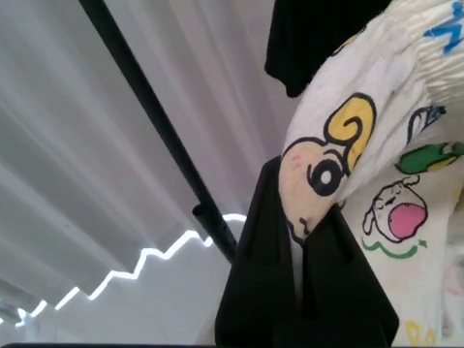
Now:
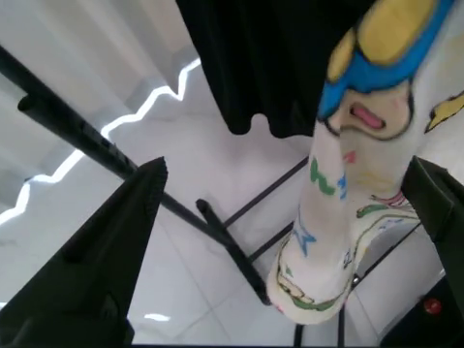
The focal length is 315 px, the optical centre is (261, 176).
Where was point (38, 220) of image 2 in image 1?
[144, 274]
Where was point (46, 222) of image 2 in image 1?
[150, 278]
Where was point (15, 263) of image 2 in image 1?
[118, 307]
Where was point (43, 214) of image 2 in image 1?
[149, 270]
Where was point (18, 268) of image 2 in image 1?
[118, 312]
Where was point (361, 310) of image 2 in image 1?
out of view
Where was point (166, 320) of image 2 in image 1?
out of view
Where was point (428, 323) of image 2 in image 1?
out of view
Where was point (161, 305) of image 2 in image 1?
out of view
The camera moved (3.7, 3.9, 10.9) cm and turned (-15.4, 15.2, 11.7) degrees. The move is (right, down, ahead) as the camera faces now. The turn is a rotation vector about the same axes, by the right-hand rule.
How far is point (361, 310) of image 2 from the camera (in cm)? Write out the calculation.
Match in image 1: out of view, so can't triangulate
Estimated depth ≈ 63.1 cm
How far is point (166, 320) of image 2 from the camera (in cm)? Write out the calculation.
Match in image 1: out of view, so can't triangulate
Estimated depth ≈ 91.5 cm
